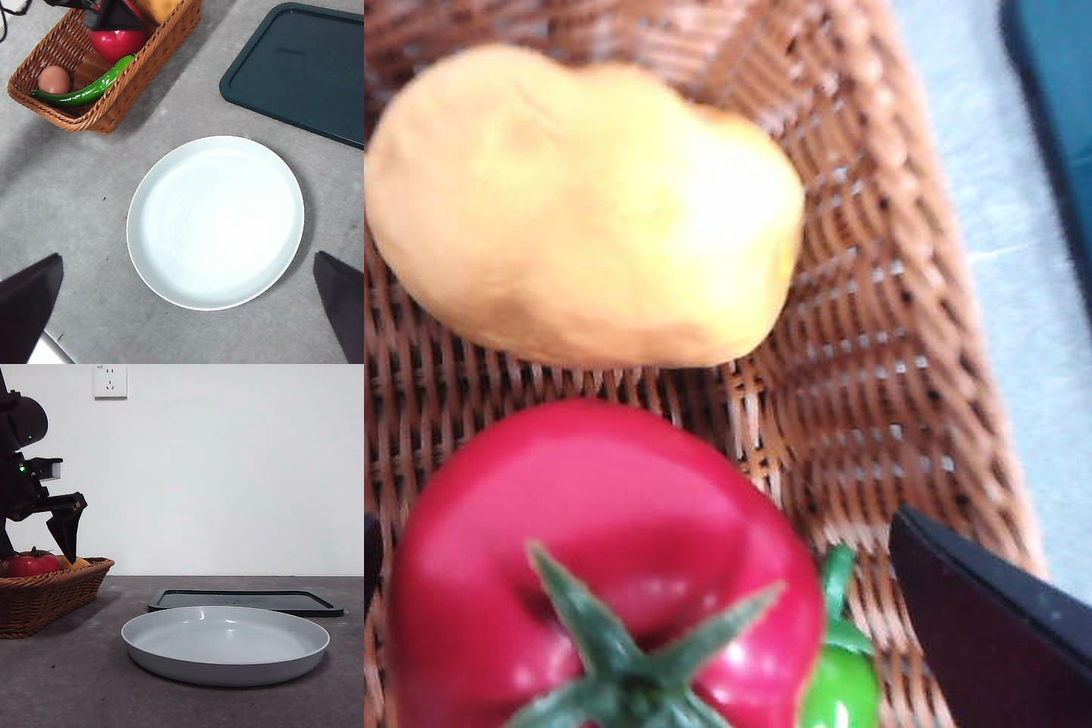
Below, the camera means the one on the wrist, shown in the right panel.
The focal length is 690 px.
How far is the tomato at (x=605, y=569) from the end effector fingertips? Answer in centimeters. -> 1.5cm
